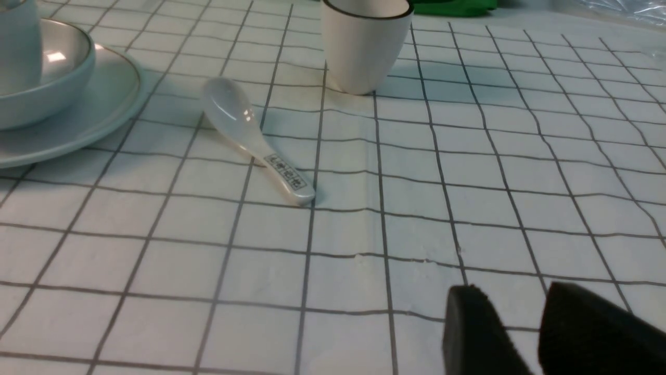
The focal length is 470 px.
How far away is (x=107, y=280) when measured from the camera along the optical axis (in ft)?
0.84

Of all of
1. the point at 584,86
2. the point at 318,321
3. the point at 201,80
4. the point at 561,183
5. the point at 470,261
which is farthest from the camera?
the point at 584,86

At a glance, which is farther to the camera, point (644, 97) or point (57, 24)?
point (644, 97)

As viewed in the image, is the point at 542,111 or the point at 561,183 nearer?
the point at 561,183

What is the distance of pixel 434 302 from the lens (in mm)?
265

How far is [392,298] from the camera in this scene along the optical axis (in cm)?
26.5

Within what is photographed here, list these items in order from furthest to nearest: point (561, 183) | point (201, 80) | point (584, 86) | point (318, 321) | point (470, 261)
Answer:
1. point (584, 86)
2. point (201, 80)
3. point (561, 183)
4. point (470, 261)
5. point (318, 321)

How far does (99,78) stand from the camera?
0.38 meters

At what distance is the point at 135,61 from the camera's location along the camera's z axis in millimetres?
396

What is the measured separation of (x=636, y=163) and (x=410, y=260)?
9.11 inches

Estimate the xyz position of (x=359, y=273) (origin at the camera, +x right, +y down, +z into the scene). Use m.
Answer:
(0.010, 0.045, 0.276)

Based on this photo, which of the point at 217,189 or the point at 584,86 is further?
the point at 584,86

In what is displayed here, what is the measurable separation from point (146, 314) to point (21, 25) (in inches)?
8.19

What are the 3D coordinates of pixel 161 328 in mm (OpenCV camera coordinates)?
(-91, 67, 239)

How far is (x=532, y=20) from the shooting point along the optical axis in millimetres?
602

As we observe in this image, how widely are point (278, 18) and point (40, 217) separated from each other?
1.137ft

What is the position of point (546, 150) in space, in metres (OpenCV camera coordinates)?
(0.166, -0.037, 0.388)

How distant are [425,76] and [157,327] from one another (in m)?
0.34

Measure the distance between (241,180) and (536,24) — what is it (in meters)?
0.46

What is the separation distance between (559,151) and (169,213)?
0.30 meters

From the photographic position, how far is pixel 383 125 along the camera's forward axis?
394 mm

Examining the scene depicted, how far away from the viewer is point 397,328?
25.1cm

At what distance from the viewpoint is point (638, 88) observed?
1.602 ft
